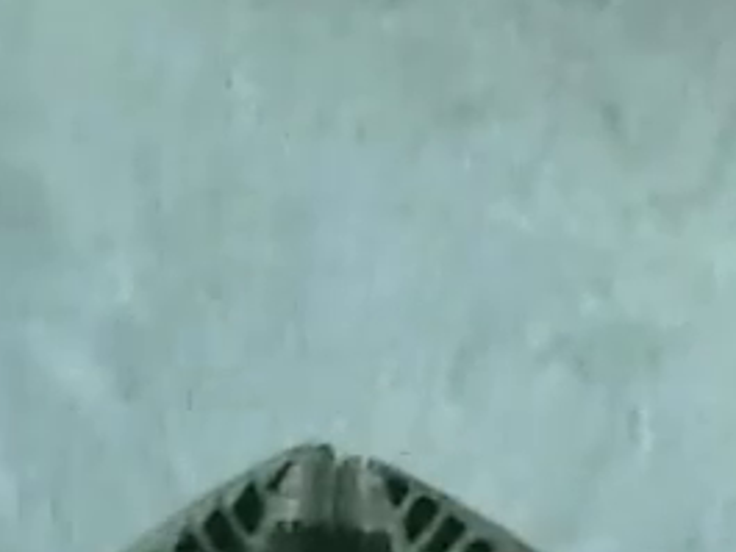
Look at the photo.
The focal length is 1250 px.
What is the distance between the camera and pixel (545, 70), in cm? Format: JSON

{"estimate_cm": 31.7}

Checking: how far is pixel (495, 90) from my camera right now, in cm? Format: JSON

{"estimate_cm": 31.2}

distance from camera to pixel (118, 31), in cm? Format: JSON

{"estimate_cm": 29.6}

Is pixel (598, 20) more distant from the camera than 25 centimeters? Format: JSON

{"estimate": true}

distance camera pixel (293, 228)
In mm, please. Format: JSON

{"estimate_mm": 289}

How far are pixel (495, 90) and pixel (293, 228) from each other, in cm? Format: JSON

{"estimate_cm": 6.5}

